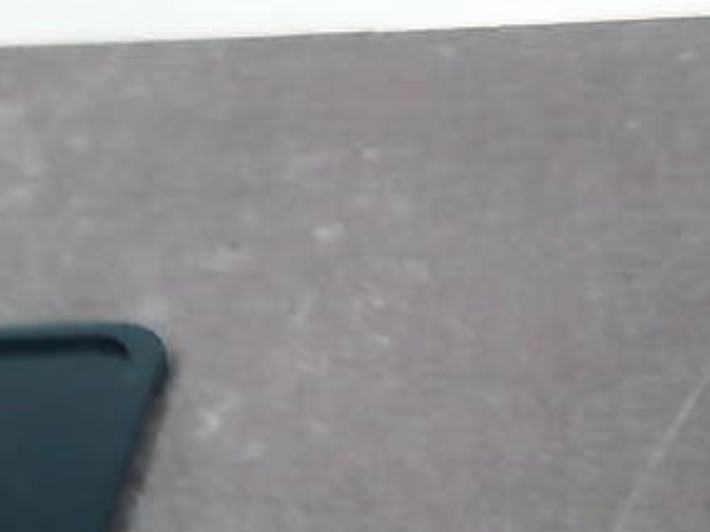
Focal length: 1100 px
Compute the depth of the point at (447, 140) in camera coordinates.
I'd estimate 0.546 m.
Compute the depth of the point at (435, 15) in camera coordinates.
I'd estimate 0.708 m.
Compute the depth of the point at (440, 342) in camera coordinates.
I'd estimate 0.385 m.
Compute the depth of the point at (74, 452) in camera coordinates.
I'd estimate 0.334 m.
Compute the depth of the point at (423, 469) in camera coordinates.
I'd estimate 0.323 m.
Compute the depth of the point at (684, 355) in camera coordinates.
I'd estimate 0.370 m.
